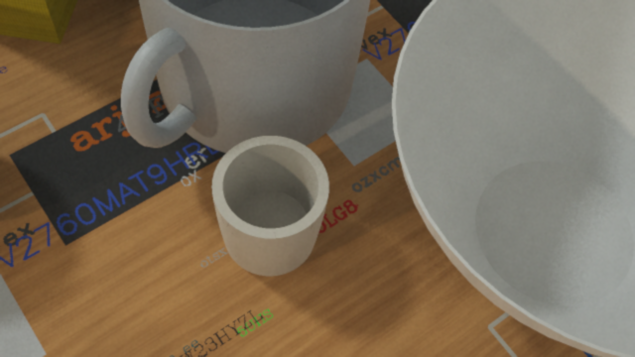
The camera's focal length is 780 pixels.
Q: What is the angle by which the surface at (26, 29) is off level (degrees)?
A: 90 deg
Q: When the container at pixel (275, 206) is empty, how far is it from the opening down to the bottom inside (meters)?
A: 0.035 m
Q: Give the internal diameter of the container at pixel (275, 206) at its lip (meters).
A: 0.036 m
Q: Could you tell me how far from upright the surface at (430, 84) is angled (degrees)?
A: 28 deg
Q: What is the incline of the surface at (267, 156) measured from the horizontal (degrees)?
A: 88 deg
